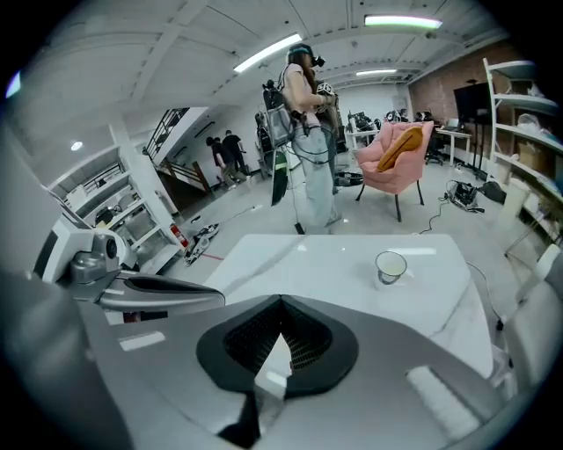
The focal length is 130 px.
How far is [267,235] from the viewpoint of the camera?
0.69m

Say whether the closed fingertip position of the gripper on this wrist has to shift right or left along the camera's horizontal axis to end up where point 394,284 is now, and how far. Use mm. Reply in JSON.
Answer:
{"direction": "right", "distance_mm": 326}

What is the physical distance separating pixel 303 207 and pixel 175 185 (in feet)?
17.20

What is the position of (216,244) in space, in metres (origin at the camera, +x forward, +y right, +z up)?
(1.690, -0.871, -0.212)

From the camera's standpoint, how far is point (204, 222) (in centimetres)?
226.6

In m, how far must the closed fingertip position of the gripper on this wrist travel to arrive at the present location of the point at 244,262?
0.51

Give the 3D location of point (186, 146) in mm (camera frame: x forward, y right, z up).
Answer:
(4355, -4002, 3484)

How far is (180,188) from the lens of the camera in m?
4.22

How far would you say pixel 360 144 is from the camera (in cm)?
286.6

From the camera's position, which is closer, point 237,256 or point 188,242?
point 237,256

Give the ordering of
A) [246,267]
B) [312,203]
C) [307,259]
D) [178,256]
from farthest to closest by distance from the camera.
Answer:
[178,256], [312,203], [246,267], [307,259]

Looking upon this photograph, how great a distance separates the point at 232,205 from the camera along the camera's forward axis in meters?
2.93

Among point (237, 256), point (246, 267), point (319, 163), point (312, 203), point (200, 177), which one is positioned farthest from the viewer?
point (200, 177)

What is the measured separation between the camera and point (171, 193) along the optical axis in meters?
3.24

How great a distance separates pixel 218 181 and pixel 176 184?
1.70m

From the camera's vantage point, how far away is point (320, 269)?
0.43 meters

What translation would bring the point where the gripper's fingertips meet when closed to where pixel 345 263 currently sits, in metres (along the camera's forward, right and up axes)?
(0.309, 0.222, -0.062)

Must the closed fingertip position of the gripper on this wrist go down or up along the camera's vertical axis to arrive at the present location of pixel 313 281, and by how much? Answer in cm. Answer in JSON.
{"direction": "down", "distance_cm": 11.4}

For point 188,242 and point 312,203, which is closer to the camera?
point 312,203

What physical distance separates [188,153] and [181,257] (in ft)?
17.32

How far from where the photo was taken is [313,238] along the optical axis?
1.846ft

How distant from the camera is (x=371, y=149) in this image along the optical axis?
1.13 meters

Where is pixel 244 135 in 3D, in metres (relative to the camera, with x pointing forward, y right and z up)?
(3.818, -1.240, 3.111)

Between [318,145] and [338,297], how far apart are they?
2.807 feet

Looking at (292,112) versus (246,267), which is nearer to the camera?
(246,267)

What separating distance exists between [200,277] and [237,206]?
1.76 m

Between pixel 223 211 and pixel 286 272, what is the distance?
108.05 inches
